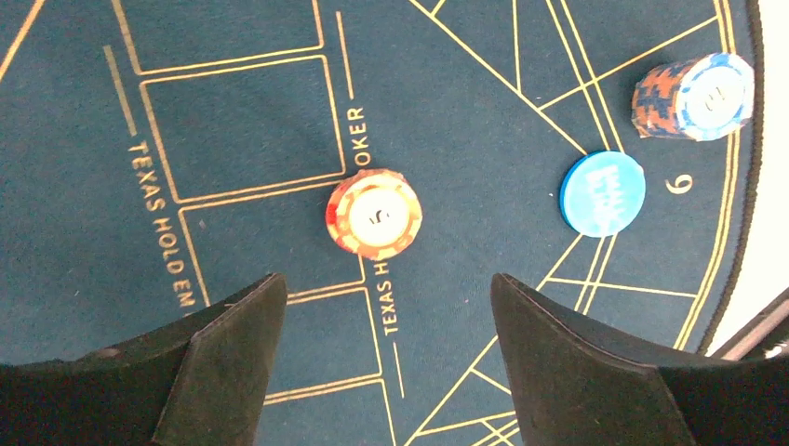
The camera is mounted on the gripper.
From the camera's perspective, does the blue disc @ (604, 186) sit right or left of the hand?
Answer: right
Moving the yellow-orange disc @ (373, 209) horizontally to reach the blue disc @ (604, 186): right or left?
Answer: right
